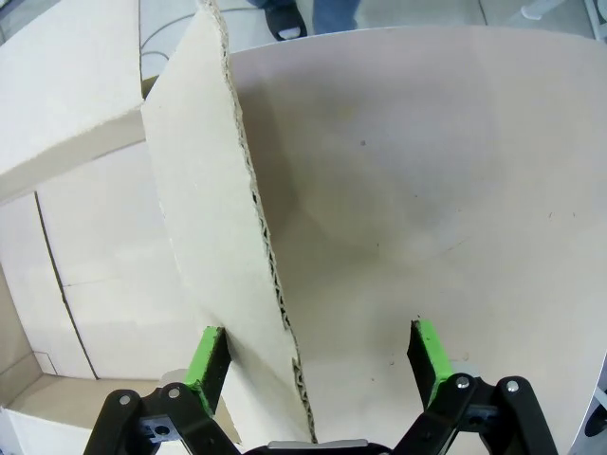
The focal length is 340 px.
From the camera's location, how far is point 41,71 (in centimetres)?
18.4

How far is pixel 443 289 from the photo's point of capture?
0.958 feet

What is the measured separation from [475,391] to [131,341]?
1.130 ft

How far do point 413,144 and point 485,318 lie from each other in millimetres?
180

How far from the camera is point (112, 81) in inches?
7.11

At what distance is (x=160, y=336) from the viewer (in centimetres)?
32.2

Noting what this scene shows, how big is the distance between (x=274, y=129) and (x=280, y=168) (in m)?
0.033

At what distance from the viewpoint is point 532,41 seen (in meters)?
0.235

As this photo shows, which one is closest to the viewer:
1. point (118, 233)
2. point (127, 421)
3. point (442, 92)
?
point (127, 421)

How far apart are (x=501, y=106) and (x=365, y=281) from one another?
0.199 metres

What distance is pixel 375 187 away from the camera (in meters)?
0.278

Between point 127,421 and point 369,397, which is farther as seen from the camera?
point 369,397

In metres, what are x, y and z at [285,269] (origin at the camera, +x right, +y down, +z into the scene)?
(-0.017, 0.030, 0.299)

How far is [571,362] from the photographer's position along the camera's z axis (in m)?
0.300

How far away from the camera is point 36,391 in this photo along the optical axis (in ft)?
1.053

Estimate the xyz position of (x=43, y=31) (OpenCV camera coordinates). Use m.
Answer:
(-0.208, -0.162, 0.180)

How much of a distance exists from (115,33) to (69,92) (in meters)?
0.051

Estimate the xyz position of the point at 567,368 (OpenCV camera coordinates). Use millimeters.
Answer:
(314, 159, 302)

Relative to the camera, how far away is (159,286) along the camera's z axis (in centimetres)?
31.0

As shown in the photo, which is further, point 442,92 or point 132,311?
point 132,311

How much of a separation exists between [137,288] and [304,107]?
9.18 inches

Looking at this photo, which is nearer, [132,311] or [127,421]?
[127,421]

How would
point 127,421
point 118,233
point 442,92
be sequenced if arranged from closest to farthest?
1. point 127,421
2. point 442,92
3. point 118,233
